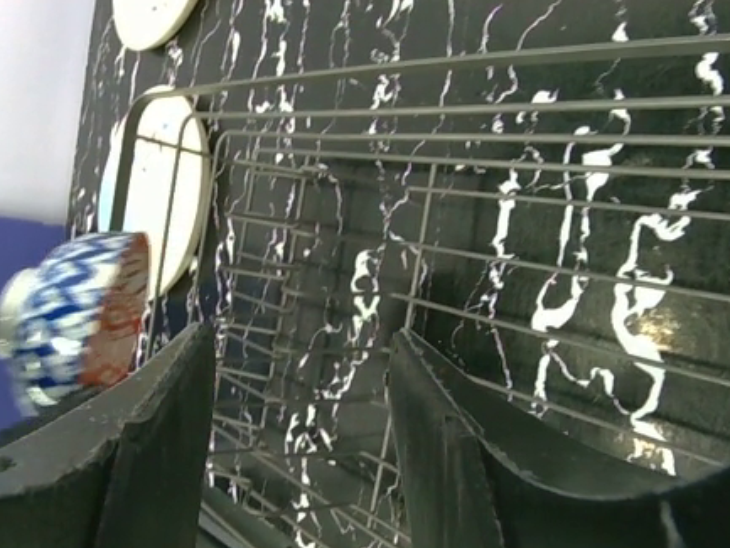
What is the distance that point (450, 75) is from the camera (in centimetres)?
38.4

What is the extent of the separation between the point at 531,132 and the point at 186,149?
0.330m

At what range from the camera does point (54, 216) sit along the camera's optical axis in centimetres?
79.8

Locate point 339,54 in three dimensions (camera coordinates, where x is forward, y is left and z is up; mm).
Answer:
(453, 18, 152)

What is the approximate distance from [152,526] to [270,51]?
47.1 cm

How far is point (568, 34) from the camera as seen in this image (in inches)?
13.11

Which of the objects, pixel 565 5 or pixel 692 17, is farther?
pixel 565 5

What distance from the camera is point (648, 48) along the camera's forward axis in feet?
0.988

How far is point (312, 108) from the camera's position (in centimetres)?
47.0

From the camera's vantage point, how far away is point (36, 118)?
2.528 feet

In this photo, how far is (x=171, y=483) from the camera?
104 millimetres

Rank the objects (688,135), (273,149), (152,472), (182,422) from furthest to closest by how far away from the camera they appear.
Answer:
1. (273,149)
2. (688,135)
3. (182,422)
4. (152,472)

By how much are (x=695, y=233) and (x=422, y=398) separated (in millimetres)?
224

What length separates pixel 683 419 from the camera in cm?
28.5

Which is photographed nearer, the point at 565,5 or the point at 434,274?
the point at 565,5

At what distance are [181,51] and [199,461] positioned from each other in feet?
1.864

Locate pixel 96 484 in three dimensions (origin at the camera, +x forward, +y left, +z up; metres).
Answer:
(0.069, 0.029, -0.023)

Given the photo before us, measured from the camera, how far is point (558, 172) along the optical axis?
0.332 metres

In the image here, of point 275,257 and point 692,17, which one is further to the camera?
point 275,257

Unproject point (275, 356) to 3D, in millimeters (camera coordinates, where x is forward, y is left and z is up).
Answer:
(478, 65, -60)

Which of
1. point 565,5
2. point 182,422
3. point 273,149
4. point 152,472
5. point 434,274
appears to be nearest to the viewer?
point 152,472

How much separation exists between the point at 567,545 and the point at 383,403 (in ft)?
1.168

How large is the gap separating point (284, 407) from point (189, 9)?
0.382 metres
